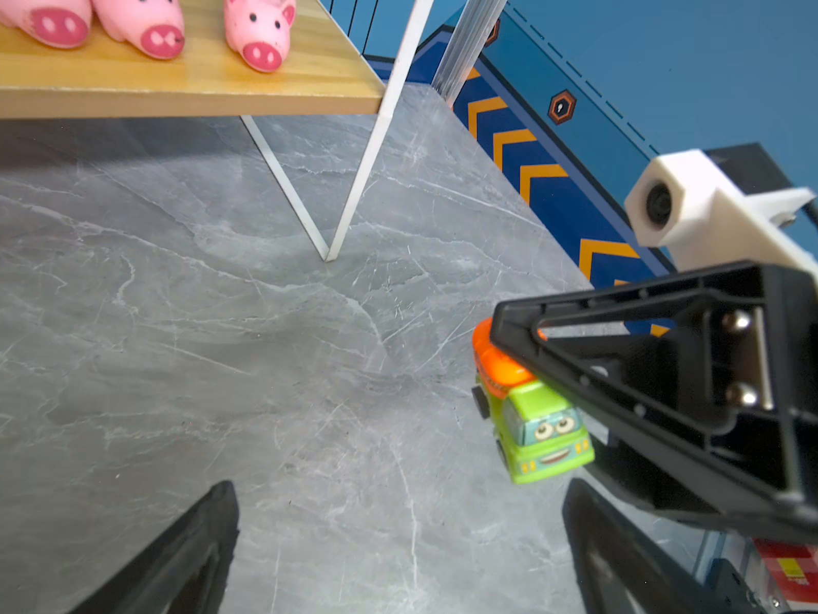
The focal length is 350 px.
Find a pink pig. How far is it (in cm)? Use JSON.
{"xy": [259, 22], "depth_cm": 16.2}
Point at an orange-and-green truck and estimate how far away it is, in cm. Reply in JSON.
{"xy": [539, 431], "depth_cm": 11.1}
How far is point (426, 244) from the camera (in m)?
0.419
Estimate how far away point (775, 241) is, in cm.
12.5
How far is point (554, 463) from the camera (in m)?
0.118
